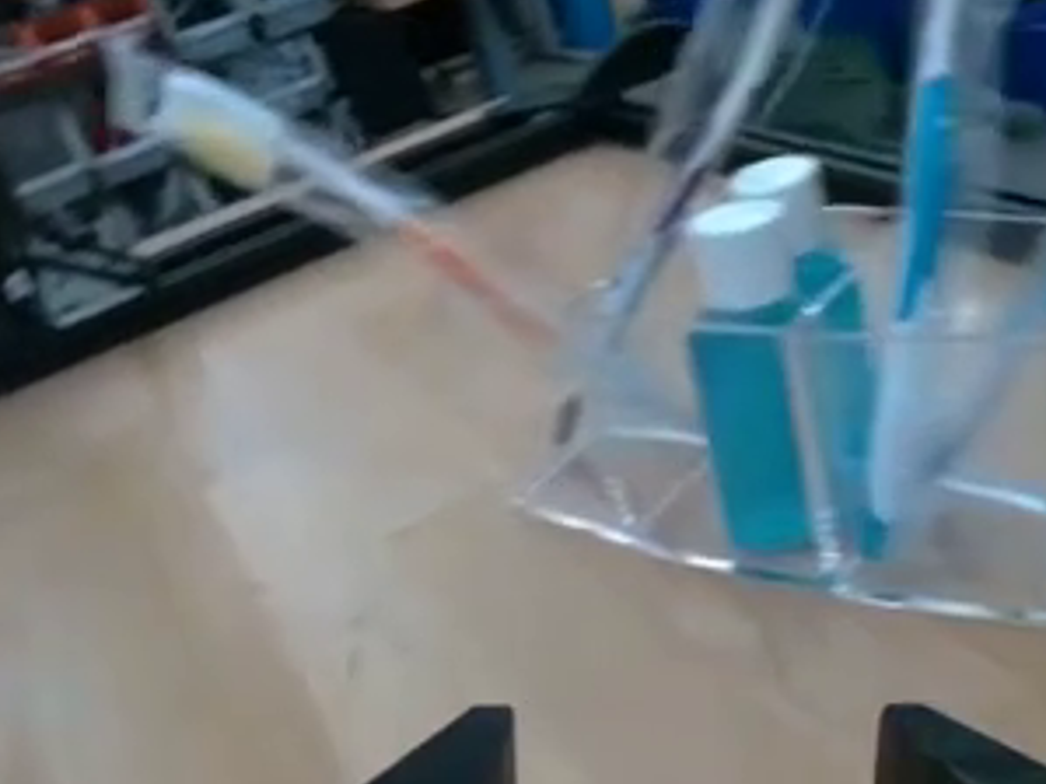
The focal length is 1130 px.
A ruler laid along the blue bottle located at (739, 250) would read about 94 mm.
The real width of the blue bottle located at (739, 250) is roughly 23 mm.
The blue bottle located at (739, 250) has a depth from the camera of 266 mm.
